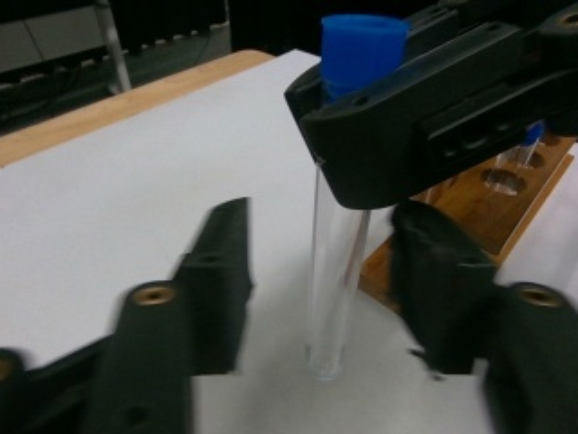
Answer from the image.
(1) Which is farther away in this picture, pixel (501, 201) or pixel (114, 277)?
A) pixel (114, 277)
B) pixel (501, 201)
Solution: A
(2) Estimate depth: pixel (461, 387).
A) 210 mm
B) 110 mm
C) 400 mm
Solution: A
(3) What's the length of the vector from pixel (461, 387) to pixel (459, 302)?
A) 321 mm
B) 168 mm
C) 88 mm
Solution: B
